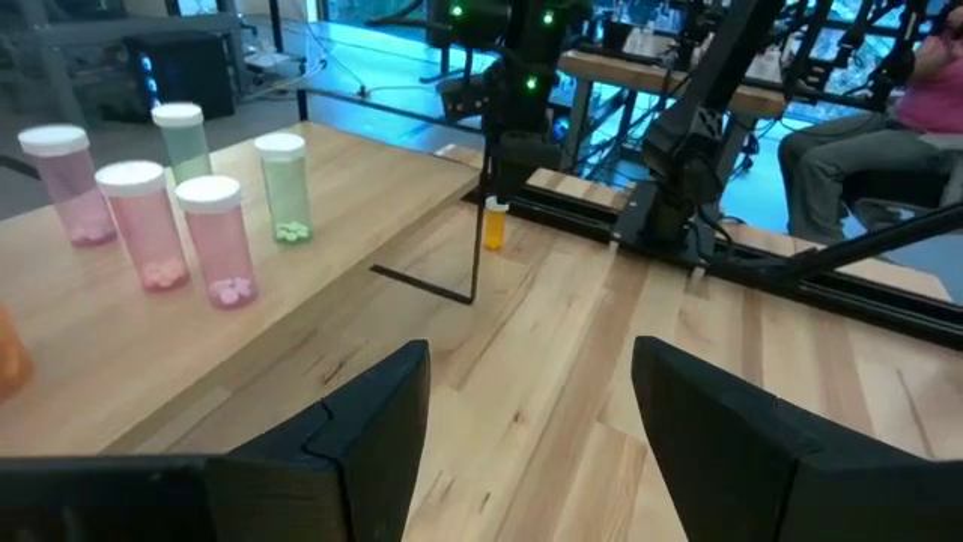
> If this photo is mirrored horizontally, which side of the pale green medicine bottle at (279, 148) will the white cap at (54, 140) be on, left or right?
right
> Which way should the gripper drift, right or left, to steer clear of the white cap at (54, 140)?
right
